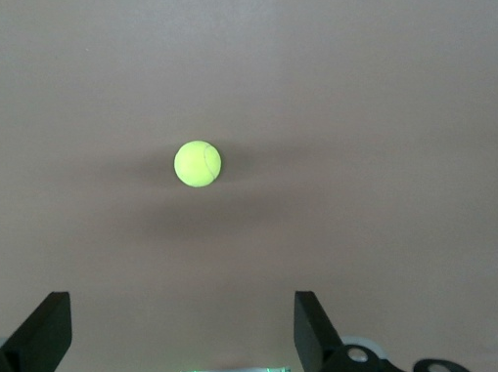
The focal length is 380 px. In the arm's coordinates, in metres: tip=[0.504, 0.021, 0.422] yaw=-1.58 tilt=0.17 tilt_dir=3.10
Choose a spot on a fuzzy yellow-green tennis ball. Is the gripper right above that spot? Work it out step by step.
Fuzzy yellow-green tennis ball: at (197, 160)
Going straight down, the gripper lands at: (201, 125)
Error right in the image ≈ -0.007 m
Error up in the image ≈ -0.045 m
Image right, in the arm's axes = (cos(yaw), sin(yaw)) = (cos(-1.58), sin(-1.58)) = (-0.009, -1.000)
Image up, in the arm's axes = (-sin(yaw), cos(yaw)) = (1.000, -0.009)
Move = error right × image right + error up × image up = -0.007 × (-0.009, -1.000) + (-0.045) × (1.000, -0.009) = (-0.045, 0.007) m
New position = tip + move = (0.504, 0.021) + (-0.045, 0.007) = (0.459, 0.028) m
Length of the move = √((-0.045)² + 0.007²) = 0.046 m
Lined up (within 0.02 m)? 0.046 ≥ 0.02, so no
